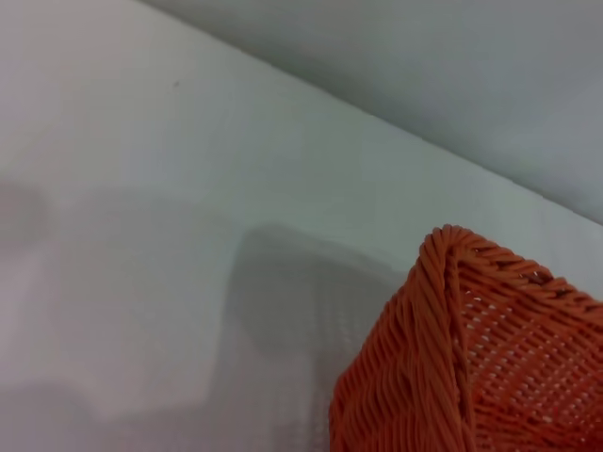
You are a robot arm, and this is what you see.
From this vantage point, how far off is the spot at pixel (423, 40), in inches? 14.2 inches
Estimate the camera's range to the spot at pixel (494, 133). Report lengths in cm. 44.8 centimetres
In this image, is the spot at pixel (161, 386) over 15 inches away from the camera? no
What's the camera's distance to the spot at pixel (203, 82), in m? 0.318 metres
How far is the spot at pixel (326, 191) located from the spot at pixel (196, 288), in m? 0.113 metres
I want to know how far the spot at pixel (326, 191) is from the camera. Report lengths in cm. 34.3 centimetres
